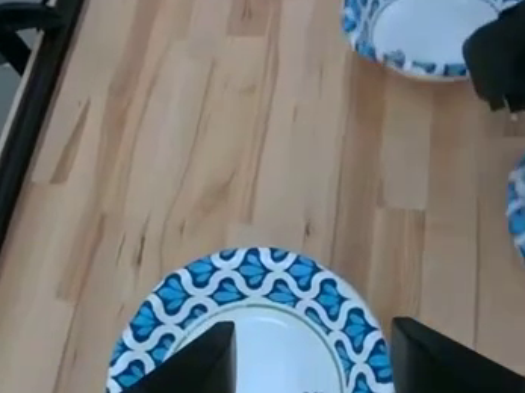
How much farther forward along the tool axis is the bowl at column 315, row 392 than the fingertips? Looks like 7.5 inches.
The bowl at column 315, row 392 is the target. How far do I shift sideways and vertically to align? Slide 0.9 inches to the right and 5.8 inches down.
